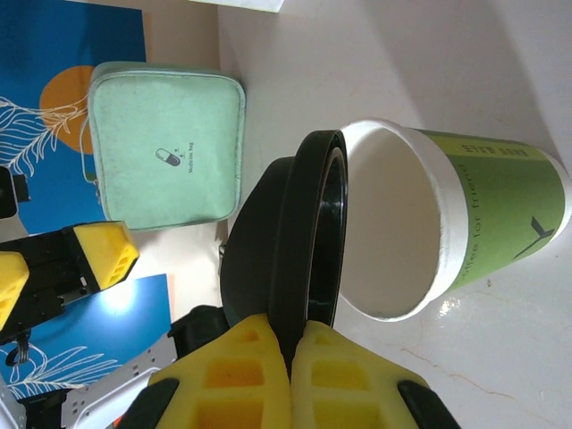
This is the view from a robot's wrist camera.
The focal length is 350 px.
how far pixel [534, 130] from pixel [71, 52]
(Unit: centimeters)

72.8 centimeters

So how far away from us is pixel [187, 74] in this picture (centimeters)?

50.6 centimeters

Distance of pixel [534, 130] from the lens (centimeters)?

18.6 centimeters

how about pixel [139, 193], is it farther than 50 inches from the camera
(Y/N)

N

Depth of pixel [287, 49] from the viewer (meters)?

0.426 meters

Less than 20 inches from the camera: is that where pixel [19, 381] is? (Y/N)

N

